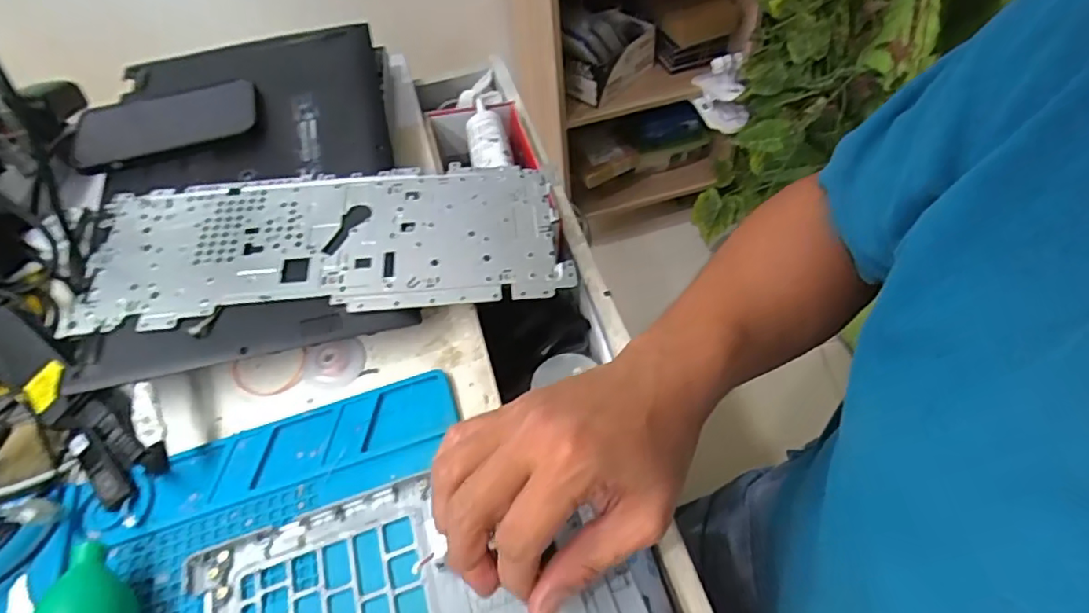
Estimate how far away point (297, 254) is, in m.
0.450
